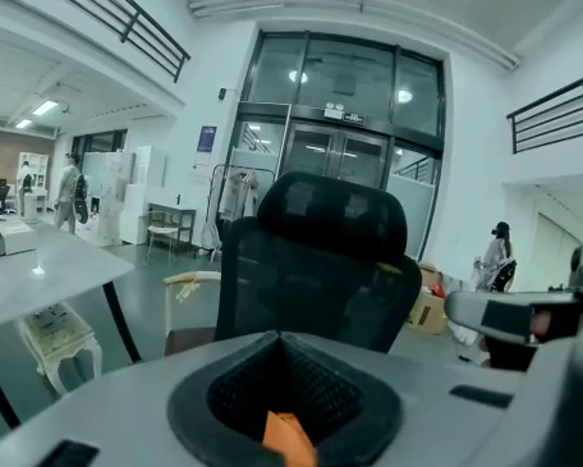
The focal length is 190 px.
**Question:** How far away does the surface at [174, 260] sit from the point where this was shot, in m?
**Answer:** 2.57

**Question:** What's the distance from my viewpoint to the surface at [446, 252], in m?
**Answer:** 2.57

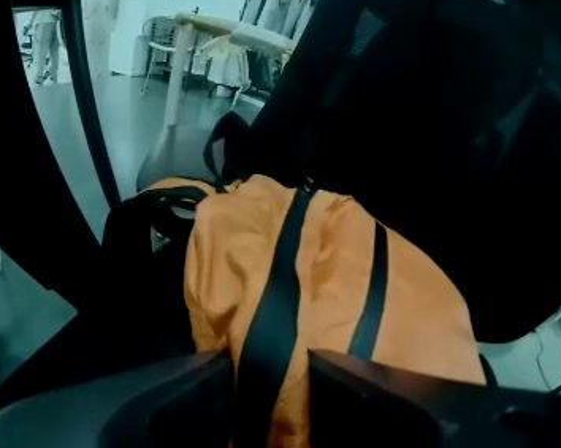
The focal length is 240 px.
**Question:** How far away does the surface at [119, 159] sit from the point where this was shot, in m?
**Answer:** 1.11

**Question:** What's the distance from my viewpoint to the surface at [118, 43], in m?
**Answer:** 2.17

